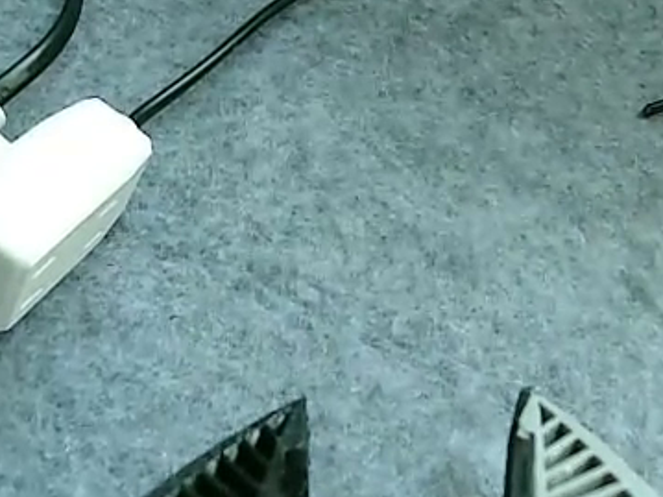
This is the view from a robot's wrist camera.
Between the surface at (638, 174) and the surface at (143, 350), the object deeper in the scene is the surface at (638, 174).
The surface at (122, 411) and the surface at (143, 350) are 0.015 m apart.
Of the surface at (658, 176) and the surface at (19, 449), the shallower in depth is the surface at (19, 449).
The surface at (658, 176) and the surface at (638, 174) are 0.007 m apart.
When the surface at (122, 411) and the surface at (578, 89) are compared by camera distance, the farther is the surface at (578, 89).
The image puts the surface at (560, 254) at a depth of 0.235 m.
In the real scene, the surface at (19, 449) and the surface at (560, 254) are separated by 0.149 m, point to point.
